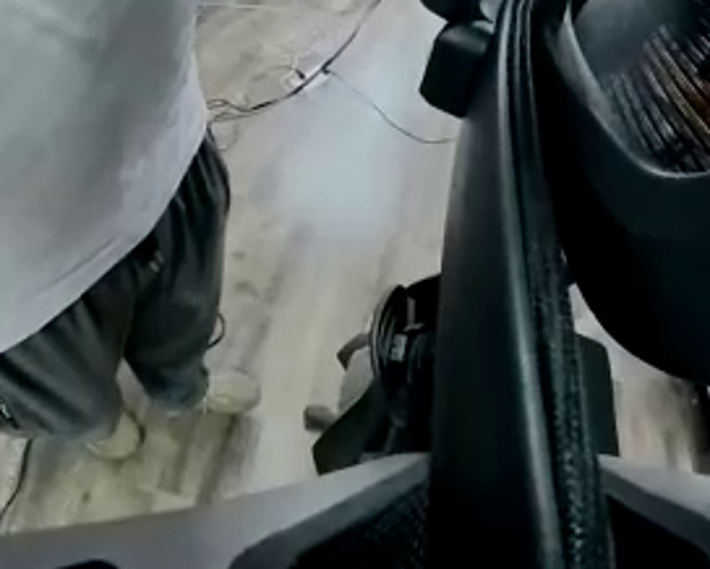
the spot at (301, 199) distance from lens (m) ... 1.55
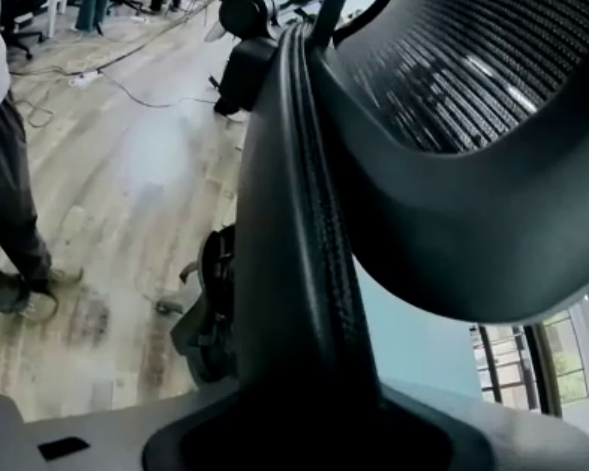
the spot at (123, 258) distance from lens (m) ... 0.95
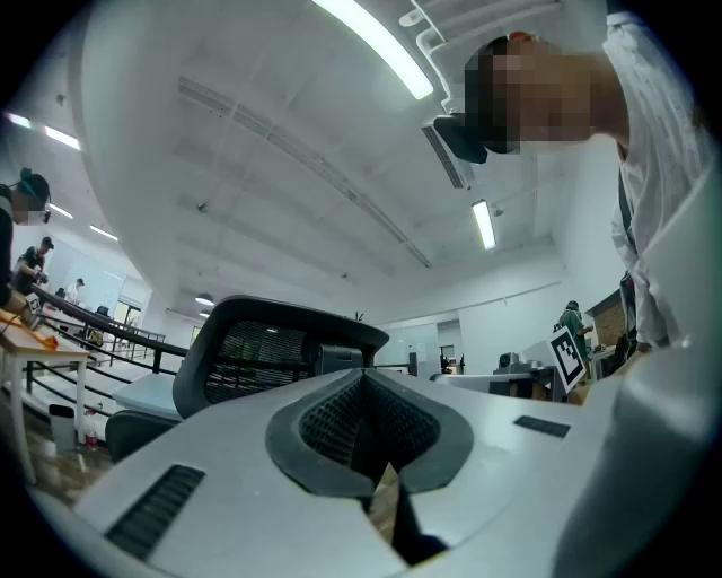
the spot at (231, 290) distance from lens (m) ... 5.92
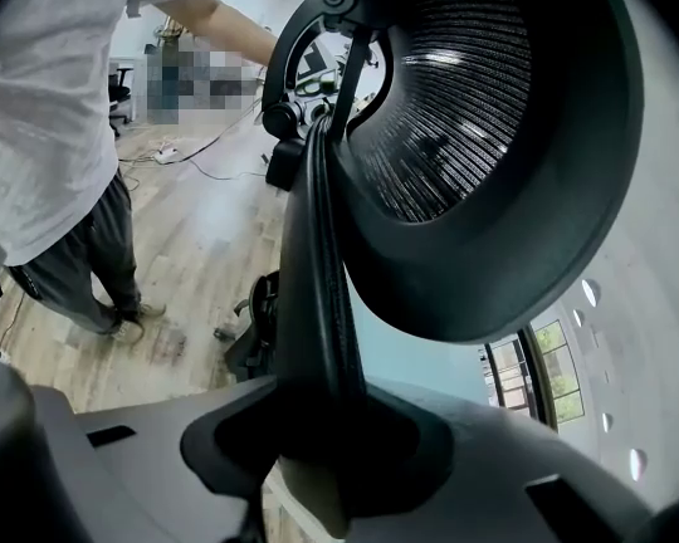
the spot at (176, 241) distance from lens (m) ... 1.04
